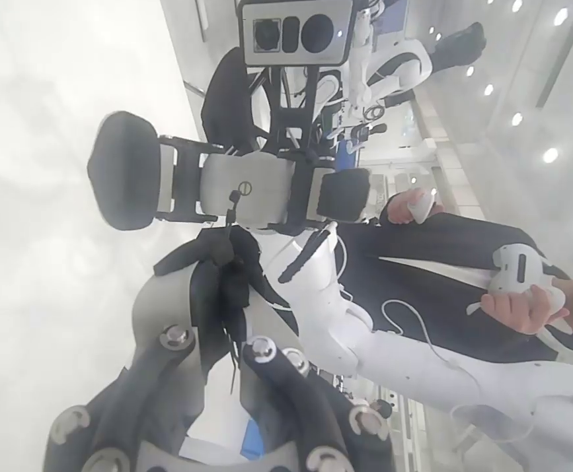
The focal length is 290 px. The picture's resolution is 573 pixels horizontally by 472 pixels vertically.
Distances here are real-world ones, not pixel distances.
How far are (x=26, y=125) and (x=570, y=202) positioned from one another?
236.47 inches

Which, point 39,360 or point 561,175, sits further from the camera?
point 561,175

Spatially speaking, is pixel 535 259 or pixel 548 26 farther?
pixel 548 26

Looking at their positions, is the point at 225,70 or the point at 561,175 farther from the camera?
the point at 561,175

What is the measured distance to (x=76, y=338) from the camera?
11.22 inches

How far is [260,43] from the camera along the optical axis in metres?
0.20

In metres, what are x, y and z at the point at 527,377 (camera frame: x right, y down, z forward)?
(0.295, 0.186, 0.426)

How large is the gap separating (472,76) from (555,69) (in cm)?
133.4

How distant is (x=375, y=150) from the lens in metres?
6.28

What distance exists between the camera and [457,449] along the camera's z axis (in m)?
4.73

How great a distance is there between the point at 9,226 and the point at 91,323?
144 mm

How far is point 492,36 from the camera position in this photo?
607.6 centimetres

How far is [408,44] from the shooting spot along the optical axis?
2.06 m

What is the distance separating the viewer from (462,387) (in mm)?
441

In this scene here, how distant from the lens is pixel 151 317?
0.312 ft

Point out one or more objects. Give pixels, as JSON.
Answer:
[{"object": "black zip tie", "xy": [234, 360]}]

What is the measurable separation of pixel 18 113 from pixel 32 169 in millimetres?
48

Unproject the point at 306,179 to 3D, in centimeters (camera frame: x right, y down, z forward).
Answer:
(0.8, -2.9, 16.8)
